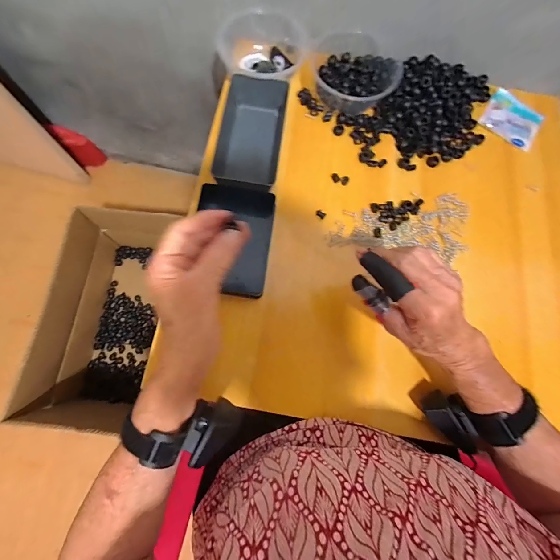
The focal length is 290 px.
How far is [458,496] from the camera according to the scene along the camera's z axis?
264 mm

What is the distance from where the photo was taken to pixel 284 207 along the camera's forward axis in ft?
1.434

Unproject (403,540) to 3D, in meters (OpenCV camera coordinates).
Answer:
(0.088, 0.186, 0.226)

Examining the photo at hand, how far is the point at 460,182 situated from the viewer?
0.471m

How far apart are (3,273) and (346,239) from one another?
102.8cm

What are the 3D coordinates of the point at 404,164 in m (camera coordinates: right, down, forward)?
(0.199, -0.187, 0.468)

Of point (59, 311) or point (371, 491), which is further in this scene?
point (59, 311)

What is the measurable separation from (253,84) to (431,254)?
37.1 centimetres

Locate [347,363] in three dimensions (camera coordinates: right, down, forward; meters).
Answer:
(0.088, 0.109, 0.398)

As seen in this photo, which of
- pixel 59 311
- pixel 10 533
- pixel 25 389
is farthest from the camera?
pixel 10 533

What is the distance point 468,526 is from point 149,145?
1.050m

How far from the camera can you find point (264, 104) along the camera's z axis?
0.459 meters

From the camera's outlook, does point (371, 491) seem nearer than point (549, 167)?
Yes

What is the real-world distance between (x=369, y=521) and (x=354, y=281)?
19.9 cm

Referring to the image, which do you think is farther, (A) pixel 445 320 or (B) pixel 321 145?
(B) pixel 321 145

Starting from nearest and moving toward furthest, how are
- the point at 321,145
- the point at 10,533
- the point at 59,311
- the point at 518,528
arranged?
1. the point at 518,528
2. the point at 321,145
3. the point at 59,311
4. the point at 10,533

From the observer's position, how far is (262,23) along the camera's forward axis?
18.04 inches

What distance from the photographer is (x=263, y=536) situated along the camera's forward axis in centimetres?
23.6

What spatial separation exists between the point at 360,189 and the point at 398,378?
277 mm

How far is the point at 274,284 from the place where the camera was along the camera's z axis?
1.339 ft

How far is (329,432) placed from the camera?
0.349 m

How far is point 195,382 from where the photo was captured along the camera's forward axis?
25.0 centimetres

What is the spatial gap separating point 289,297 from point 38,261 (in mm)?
902
